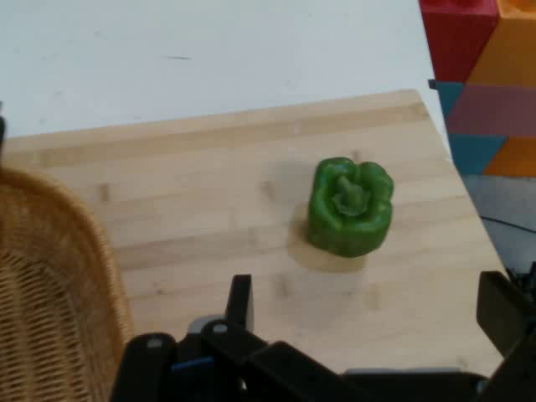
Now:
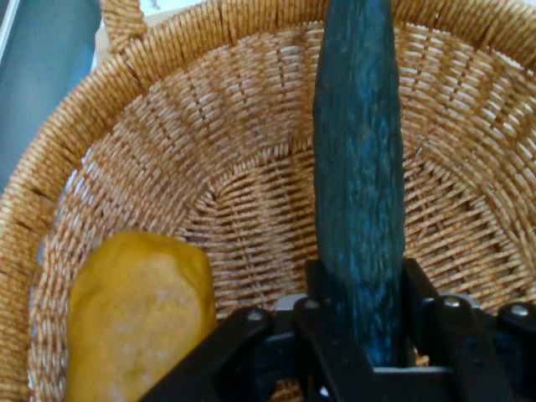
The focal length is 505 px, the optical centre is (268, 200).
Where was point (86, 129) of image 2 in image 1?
out of view
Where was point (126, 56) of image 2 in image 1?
out of view
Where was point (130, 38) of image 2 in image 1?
out of view
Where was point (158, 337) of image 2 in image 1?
out of view
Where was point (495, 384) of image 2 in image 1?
on the gripper
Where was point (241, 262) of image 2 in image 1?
out of view
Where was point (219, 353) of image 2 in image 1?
on the gripper
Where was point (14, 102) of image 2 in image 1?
out of view
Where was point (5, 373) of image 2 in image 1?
out of view
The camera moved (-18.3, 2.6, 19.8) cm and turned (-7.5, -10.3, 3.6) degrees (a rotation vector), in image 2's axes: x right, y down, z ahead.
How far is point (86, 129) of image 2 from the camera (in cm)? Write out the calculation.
In image 1: out of view, so can't triangulate
Depth by eye ≈ 22.5 cm
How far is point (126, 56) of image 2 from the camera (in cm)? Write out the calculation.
In image 1: out of view, so can't triangulate
Depth by eye ≈ 22.4 cm
